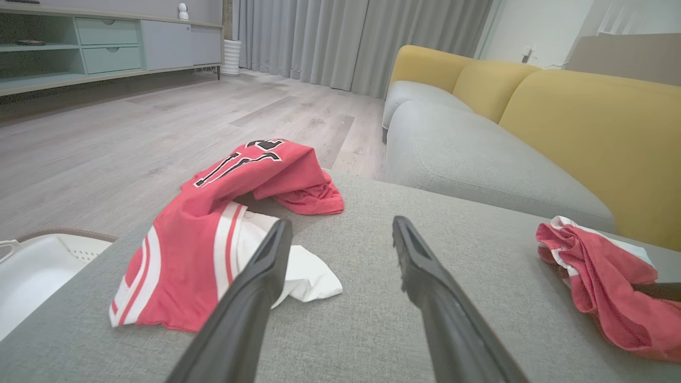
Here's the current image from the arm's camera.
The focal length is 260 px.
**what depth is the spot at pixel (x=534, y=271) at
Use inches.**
Somewhere near 11.9 in.

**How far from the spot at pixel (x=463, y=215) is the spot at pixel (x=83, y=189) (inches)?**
I get 46.1 in.

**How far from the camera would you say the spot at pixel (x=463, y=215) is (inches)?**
Maybe 15.8 in.

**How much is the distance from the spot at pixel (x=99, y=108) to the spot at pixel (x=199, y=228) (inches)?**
76.0 in or so.

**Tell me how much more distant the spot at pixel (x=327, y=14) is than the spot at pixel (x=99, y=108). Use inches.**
Around 66.4 in deeper.

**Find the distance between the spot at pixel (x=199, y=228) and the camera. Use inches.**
7.8 in, roughly.

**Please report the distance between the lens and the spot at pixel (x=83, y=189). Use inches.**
The spot at pixel (x=83, y=189) sits about 33.9 in away.

